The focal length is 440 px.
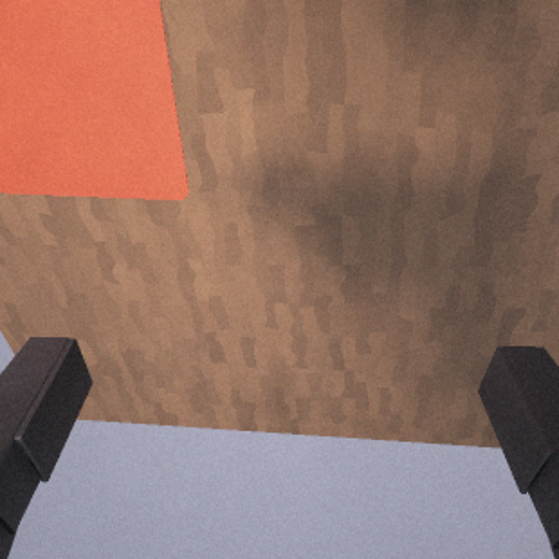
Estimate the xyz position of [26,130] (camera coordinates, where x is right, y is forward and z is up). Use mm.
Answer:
(-223, 401, 128)

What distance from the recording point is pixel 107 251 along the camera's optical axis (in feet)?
1.51

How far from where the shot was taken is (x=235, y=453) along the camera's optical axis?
2097mm

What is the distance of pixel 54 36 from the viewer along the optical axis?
1.170 ft

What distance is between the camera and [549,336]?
437mm

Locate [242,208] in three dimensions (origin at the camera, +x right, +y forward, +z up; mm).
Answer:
(-34, 412, 63)

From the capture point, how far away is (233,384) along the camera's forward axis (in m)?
0.54

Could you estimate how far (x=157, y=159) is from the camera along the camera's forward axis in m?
0.40

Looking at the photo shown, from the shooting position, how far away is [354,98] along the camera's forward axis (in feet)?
1.15

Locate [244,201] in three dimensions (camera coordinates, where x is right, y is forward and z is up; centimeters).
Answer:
(-3.2, 40.8, 6.8)

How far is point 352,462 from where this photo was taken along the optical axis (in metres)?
2.00

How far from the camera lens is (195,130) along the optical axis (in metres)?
0.38
